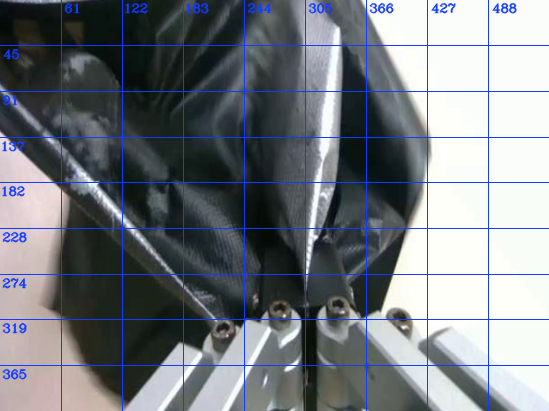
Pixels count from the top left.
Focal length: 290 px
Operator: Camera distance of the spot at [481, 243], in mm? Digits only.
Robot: 222
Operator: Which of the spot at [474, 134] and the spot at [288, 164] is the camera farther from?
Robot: spot at [474, 134]
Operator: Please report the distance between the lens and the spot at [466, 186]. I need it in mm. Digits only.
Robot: 224
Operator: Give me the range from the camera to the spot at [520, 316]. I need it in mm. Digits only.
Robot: 215
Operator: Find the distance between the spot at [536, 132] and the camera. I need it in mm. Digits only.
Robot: 206
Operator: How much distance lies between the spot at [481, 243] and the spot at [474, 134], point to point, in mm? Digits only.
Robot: 64
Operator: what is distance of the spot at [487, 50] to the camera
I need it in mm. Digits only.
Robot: 214
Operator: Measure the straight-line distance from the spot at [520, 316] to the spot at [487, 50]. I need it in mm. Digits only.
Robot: 152
